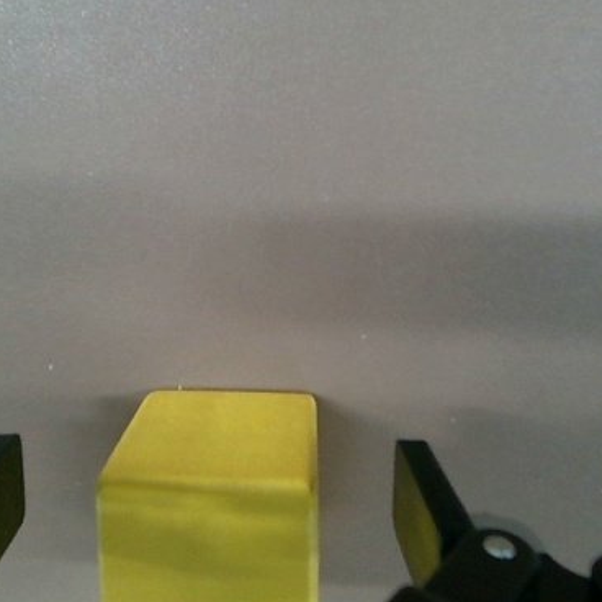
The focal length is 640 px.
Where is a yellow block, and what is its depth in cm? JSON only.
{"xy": [206, 504], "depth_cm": 13.7}
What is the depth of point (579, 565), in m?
0.18
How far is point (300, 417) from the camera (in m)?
0.17
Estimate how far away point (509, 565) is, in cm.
10.0
